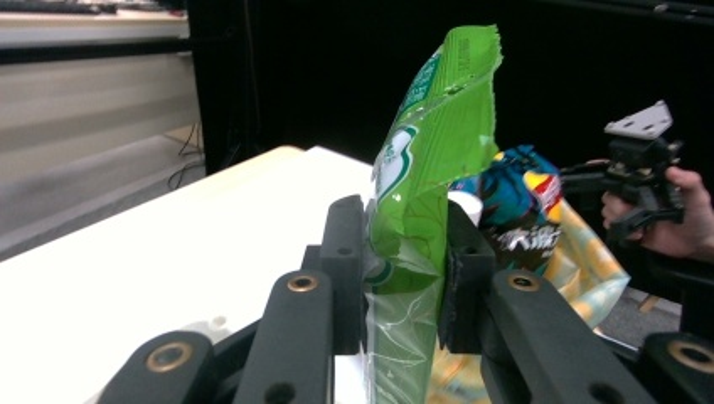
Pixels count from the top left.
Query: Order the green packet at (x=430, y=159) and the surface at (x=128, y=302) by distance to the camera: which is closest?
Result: Looks like the green packet at (x=430, y=159).
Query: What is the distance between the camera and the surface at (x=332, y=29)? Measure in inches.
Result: 53.7 inches, roughly.
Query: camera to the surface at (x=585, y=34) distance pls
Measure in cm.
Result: Roughly 102.1 centimetres.
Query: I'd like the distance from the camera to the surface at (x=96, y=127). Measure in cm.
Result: The depth is 142.7 centimetres.
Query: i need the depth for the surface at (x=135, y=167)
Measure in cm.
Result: The depth is 180.7 centimetres.
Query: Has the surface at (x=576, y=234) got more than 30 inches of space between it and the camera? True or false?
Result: False
